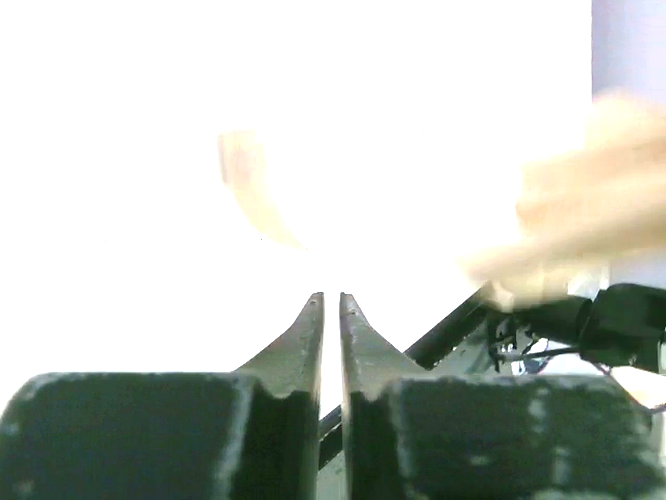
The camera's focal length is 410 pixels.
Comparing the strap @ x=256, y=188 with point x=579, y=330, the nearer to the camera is the strap @ x=256, y=188.
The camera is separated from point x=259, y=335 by 269 mm.
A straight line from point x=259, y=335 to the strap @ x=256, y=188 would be 97 mm long.
